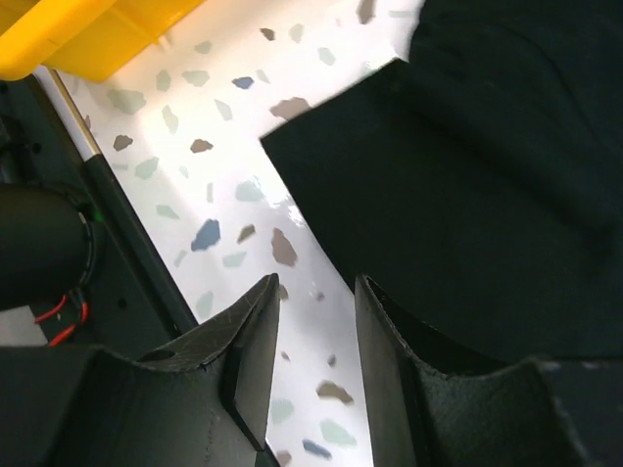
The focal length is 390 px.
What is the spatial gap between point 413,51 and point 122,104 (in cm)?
16.1

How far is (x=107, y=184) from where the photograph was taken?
21.9cm

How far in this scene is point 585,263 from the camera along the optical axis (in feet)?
0.57

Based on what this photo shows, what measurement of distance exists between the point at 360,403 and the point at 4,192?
0.641ft

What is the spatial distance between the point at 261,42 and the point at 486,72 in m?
0.11

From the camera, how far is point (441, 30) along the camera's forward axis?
0.16m

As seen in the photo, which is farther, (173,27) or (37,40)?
(173,27)

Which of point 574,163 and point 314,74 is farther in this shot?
point 314,74

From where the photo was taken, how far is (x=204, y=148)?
211 mm

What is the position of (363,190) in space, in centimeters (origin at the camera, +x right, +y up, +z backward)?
(2.6, 2.2, -19.4)

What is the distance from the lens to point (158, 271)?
21.5 cm

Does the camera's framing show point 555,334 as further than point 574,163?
Yes

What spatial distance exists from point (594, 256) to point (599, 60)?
8.4cm

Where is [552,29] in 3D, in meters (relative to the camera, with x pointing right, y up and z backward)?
(0.098, 0.083, -0.154)

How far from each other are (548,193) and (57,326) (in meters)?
0.26

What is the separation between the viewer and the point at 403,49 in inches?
7.39

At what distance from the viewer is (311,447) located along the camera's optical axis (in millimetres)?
205

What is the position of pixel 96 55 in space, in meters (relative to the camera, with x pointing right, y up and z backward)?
(-0.109, 0.090, -0.196)

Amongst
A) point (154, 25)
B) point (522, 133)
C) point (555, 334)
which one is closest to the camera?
point (522, 133)

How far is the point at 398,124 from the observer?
0.19m

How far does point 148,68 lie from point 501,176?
0.20 meters

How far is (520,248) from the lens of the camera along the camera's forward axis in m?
0.18

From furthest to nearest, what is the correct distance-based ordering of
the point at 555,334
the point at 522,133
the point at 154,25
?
1. the point at 154,25
2. the point at 555,334
3. the point at 522,133
